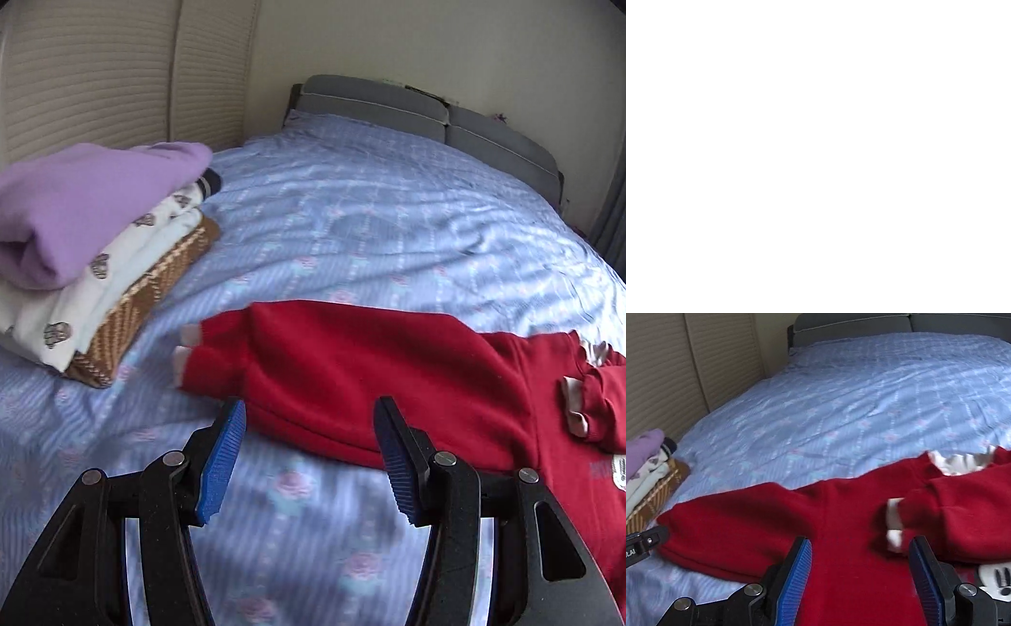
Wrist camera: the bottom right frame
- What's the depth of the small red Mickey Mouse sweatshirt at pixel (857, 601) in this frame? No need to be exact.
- ~8 inches
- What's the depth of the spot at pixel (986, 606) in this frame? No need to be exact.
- ~2 inches
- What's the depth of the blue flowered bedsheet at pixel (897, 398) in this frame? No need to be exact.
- ~22 inches
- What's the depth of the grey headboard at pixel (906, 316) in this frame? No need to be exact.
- ~59 inches
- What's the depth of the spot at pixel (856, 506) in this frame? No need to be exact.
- ~11 inches
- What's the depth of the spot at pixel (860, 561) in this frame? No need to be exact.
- ~9 inches
